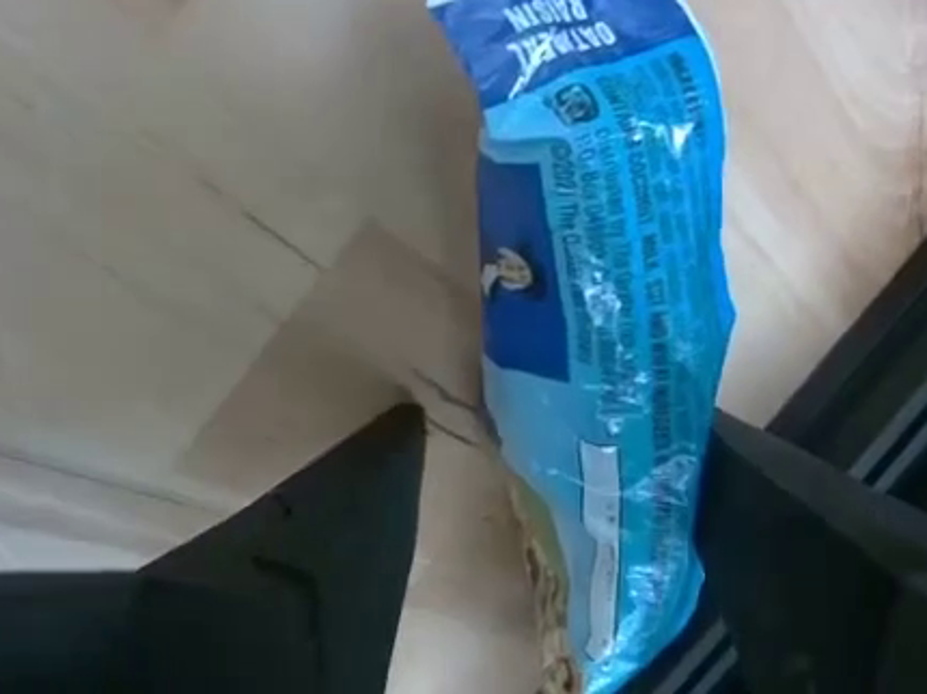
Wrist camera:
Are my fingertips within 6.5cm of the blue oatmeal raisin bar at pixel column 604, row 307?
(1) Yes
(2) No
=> 1
